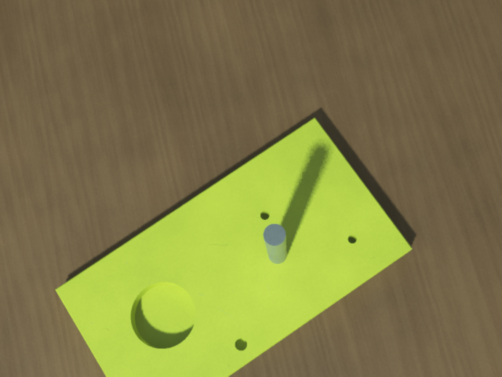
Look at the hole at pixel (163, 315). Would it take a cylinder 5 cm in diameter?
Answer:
no
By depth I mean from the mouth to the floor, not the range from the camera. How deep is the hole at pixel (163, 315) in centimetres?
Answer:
1
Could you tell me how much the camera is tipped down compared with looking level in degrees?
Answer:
76
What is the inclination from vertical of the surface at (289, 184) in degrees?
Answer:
90
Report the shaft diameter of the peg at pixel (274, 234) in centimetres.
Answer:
1
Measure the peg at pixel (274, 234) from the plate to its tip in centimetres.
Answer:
5
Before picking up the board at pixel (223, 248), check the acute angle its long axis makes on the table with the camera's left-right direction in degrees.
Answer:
34
